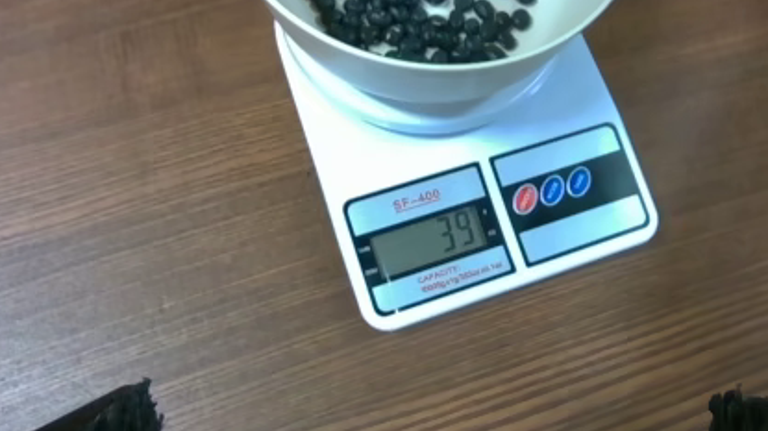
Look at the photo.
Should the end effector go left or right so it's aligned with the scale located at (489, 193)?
The scale is positioned to the gripper's right.
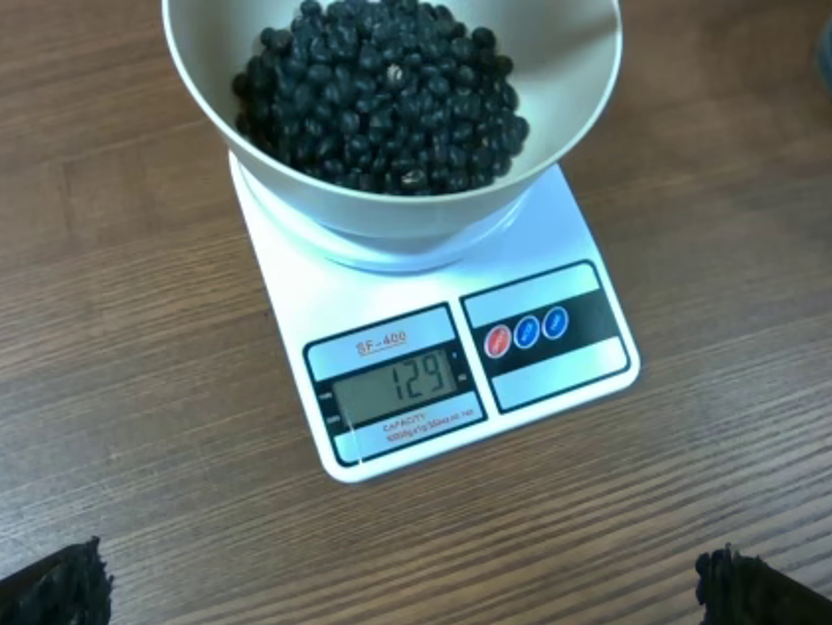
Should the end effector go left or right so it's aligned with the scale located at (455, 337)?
The scale is positioned to the gripper's right.
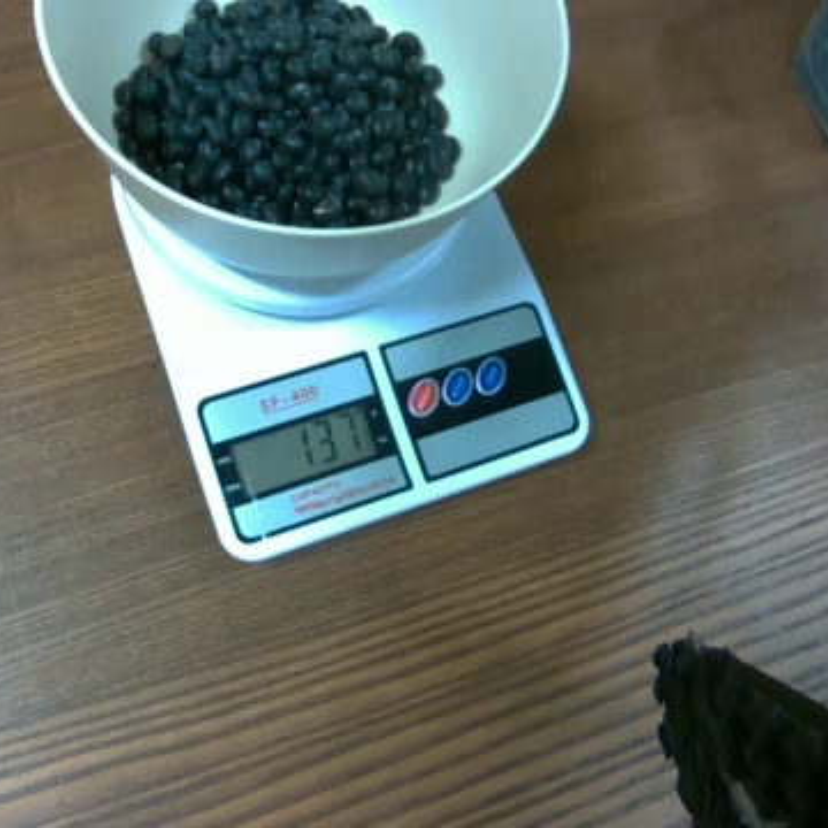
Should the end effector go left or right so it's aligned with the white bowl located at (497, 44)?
The white bowl is positioned to the gripper's right.
